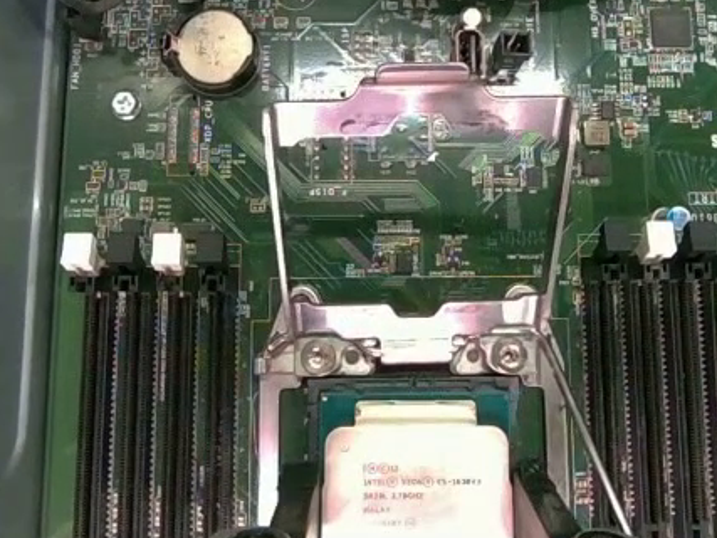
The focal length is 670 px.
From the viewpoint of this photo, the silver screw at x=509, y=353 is 162 mm away.
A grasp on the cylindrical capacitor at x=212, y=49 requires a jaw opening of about 23 mm.
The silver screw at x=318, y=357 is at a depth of 160 mm.
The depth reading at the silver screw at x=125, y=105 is 174 mm.
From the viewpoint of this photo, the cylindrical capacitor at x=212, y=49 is 171 mm away.
